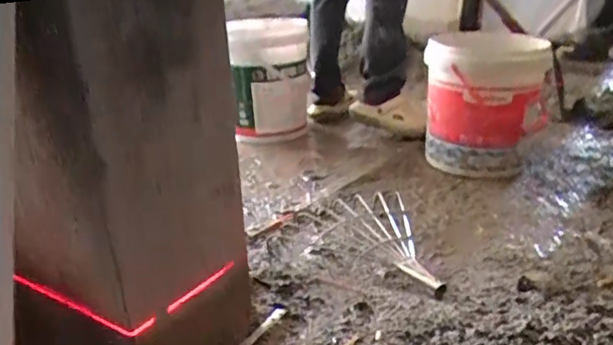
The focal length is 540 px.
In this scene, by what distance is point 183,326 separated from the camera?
0.81 metres

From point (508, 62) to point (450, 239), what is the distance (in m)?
0.56

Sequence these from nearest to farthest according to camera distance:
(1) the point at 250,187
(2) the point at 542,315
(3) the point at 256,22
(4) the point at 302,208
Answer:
(2) the point at 542,315 → (4) the point at 302,208 → (1) the point at 250,187 → (3) the point at 256,22

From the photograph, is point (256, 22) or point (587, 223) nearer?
point (587, 223)

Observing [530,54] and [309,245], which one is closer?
[309,245]

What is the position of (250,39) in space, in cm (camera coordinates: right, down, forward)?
(-15.5, -37.1, 150.8)

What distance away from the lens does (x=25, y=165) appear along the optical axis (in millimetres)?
641

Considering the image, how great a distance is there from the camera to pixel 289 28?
1.80 meters

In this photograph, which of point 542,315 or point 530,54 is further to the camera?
point 530,54

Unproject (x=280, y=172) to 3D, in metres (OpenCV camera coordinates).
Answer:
(-0.074, -0.001, 1.556)

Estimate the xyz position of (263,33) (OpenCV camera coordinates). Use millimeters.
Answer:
(-126, -411, 1606)

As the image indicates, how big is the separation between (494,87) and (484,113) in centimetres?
8.5

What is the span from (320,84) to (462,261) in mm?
1268

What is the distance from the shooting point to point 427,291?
0.93 metres

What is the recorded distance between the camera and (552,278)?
98.0 cm

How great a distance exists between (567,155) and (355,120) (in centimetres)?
64.5

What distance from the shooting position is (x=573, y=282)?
0.96m

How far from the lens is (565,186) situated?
1.36 m

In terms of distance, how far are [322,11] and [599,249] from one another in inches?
50.31

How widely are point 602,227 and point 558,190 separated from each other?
0.22 metres

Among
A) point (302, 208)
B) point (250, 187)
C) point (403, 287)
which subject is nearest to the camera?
point (403, 287)

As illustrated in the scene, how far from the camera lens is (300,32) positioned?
6.105ft

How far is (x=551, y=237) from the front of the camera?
1123mm
